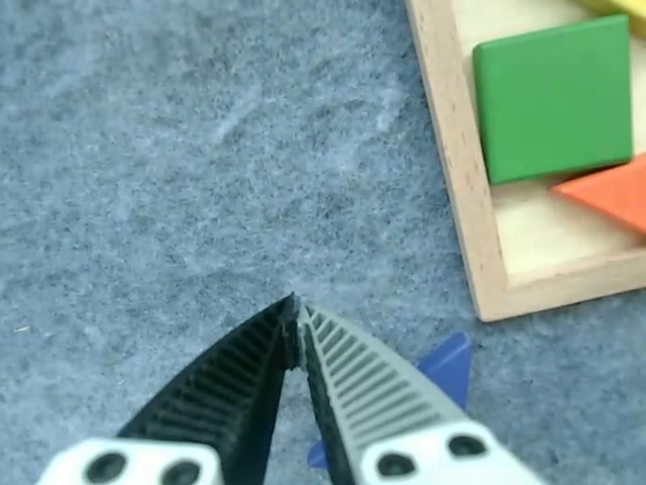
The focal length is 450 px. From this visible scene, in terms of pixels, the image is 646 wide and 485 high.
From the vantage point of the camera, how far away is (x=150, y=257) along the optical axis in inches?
5.56

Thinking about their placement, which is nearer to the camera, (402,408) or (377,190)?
(402,408)

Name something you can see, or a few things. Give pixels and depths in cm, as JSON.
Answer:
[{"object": "tray", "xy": [454, 193], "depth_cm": 12.2}]

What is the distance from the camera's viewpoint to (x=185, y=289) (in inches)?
5.62

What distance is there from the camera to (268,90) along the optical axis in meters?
0.128

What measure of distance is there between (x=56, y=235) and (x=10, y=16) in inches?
2.52

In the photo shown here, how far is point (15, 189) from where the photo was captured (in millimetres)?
140

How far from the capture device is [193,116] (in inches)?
5.16

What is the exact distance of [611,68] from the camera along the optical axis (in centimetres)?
11.1

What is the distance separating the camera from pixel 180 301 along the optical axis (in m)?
0.144

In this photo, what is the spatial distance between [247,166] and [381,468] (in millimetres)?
90

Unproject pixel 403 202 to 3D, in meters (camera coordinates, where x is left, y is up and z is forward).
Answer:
(-0.023, 0.012, 0.131)

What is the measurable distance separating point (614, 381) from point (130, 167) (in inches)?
6.26

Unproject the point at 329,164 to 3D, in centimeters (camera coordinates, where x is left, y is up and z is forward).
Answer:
(-0.2, 2.3, 13.1)

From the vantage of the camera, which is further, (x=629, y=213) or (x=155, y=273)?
(x=155, y=273)

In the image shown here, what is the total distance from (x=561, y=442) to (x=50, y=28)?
19.7cm

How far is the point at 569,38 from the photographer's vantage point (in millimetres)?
111

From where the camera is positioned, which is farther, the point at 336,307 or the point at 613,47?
the point at 336,307
